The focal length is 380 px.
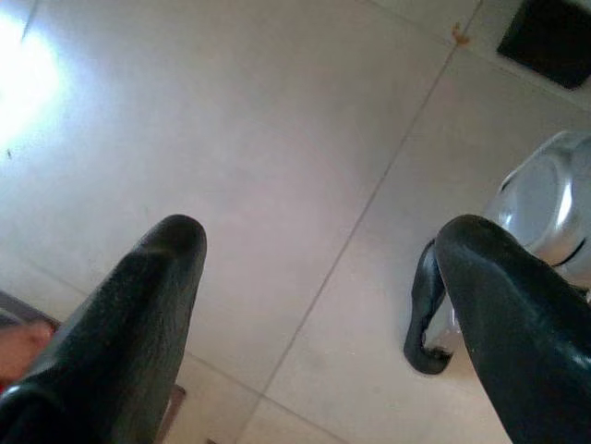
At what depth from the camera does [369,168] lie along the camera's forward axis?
56.0cm

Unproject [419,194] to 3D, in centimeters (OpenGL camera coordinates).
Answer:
(18.2, 4.0, -55.9)

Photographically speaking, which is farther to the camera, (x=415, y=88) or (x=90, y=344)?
(x=415, y=88)

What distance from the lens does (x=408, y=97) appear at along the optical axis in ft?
1.81

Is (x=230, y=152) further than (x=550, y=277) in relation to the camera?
Yes

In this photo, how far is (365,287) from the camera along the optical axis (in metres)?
0.57

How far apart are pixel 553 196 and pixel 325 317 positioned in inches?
15.71

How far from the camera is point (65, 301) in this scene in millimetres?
614

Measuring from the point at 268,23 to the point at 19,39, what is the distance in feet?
1.33

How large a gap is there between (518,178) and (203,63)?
1.537ft

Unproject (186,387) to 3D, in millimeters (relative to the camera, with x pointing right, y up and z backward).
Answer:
(-177, -262, -595)

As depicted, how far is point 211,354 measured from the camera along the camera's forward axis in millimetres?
593

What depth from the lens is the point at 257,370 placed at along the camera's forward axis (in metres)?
0.59

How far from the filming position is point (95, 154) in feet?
1.96

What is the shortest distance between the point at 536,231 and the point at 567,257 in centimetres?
2.3

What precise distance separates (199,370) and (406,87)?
537mm

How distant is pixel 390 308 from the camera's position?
0.57 meters

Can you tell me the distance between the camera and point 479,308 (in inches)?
3.18

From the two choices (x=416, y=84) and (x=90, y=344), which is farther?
(x=416, y=84)

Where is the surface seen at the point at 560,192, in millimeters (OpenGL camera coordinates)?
(162, 18, -230)

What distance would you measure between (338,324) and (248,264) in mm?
166
